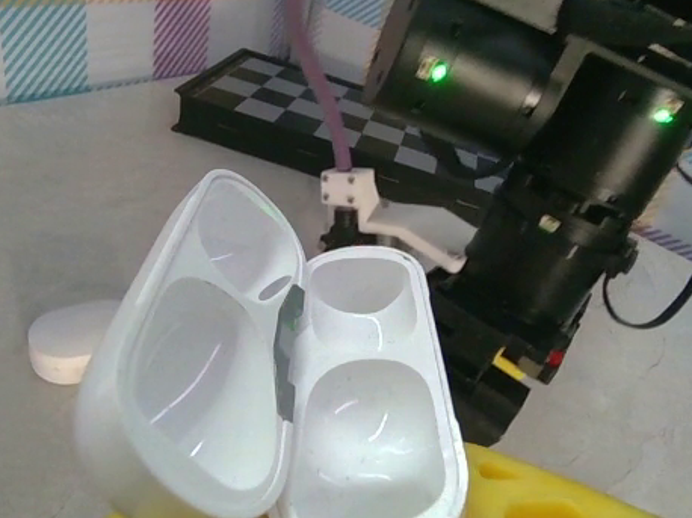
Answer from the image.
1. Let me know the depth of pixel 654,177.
214 mm.
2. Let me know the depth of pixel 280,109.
591 mm.
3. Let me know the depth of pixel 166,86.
675 mm.
